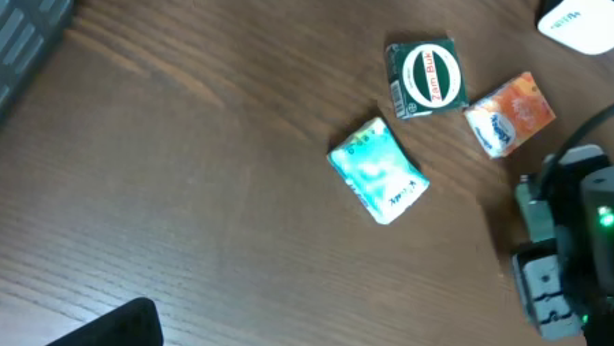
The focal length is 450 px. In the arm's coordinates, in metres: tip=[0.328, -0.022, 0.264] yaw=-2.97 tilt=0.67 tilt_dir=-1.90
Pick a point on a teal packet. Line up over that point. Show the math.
Teal packet: at (386, 181)
Where the gripper would land: (242, 247)
Error right in the image ≈ 0.108 m
Error up in the image ≈ 0.054 m
Image right, in the arm's axes = (cos(yaw), sin(yaw)) = (cos(-2.97), sin(-2.97)) = (-0.985, -0.171)
Image up, in the arm's axes = (-sin(yaw), cos(yaw)) = (0.171, -0.985)
Move = error right · image right + error up · image up = 0.108 · (-0.985, -0.171) + 0.054 · (0.171, -0.985) = (-0.097, -0.072) m
Target = tip + move = (0.328, -0.022) + (-0.097, -0.072) = (0.231, -0.094) m
Distance to move = √((-0.097)² + (-0.072)²) = 0.121 m
Already lined up (within 0.02 m)? 0.121 ≥ 0.02, so no
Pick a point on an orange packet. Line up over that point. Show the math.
Orange packet: at (510, 114)
Where the gripper would land: (242, 247)
Error right in the image ≈ 0.232 m
Error up in the image ≈ 0.122 m
Image right, in the arm's axes = (cos(yaw), sin(yaw)) = (cos(-2.97), sin(-2.97)) = (-0.985, -0.171)
Image up, in the arm's axes = (-sin(yaw), cos(yaw)) = (0.171, -0.985)
Move = error right · image right + error up · image up = 0.232 · (-0.985, -0.171) + 0.122 · (0.171, -0.985) = (-0.208, -0.160) m
Target = tip + move = (0.328, -0.022) + (-0.208, -0.160) = (0.120, -0.182) m
Distance to move = √((-0.208)² + (-0.160)²) = 0.262 m
Already lined up (within 0.02 m)? 0.262 ≥ 0.02, so no
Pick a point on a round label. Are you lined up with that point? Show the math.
Round label: at (431, 70)
Where the gripper would land: (242, 247)
Error right in the image ≈ 0.151 m
Error up in the image ≈ 0.155 m
Image right, in the arm's axes = (cos(yaw), sin(yaw)) = (cos(-2.97), sin(-2.97)) = (-0.985, -0.171)
Image up, in the arm's axes = (-sin(yaw), cos(yaw)) = (0.171, -0.985)
Move = error right · image right + error up · image up = 0.151 · (-0.985, -0.171) + 0.155 · (0.171, -0.985) = (-0.122, -0.178) m
Target = tip + move = (0.328, -0.022) + (-0.122, -0.178) = (0.206, -0.200) m
Distance to move = √((-0.122)² + (-0.178)²) = 0.216 m
Lined up (within 0.02 m)? 0.216 ≥ 0.02, so no
